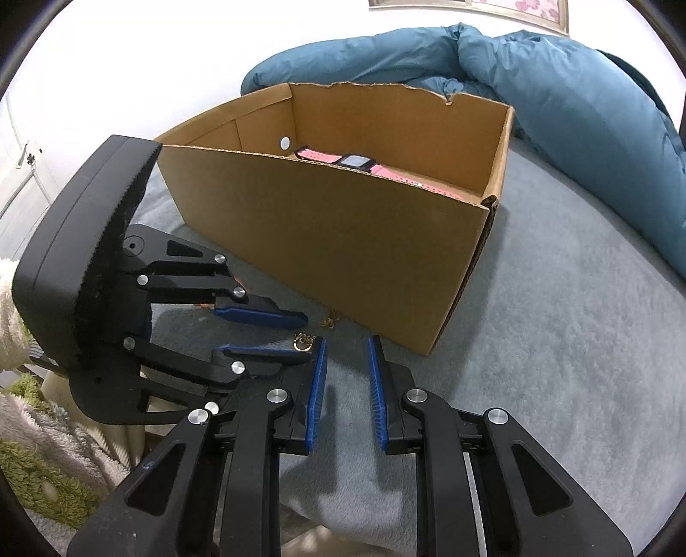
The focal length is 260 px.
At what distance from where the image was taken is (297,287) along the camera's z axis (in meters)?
0.184

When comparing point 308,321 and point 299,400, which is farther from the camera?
point 308,321

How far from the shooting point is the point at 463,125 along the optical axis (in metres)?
0.216

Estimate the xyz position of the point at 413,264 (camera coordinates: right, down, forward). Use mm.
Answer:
(24, -7, 101)

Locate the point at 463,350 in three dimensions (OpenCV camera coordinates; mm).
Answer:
(71, 44, 152)

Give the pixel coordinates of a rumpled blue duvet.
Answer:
(557, 86)

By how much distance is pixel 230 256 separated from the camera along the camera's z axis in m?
0.219

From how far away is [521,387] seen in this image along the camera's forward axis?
13.1 centimetres

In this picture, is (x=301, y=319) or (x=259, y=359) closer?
(x=259, y=359)

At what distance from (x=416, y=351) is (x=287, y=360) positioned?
7.6cm

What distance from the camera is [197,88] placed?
3.334 ft

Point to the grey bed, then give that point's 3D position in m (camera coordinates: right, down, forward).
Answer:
(557, 321), at (0.161, 0.031, 0.157)

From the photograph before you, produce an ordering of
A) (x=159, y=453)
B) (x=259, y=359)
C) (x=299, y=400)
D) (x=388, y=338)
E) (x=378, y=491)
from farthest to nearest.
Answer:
(x=388, y=338) → (x=259, y=359) → (x=378, y=491) → (x=299, y=400) → (x=159, y=453)

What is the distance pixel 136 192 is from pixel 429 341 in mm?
159

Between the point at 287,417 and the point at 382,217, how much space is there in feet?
0.239

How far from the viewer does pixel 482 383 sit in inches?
5.38

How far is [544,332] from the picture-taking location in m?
0.154

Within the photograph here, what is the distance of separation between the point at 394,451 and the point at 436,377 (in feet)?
0.279

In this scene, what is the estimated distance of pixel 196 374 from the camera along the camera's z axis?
0.108 meters
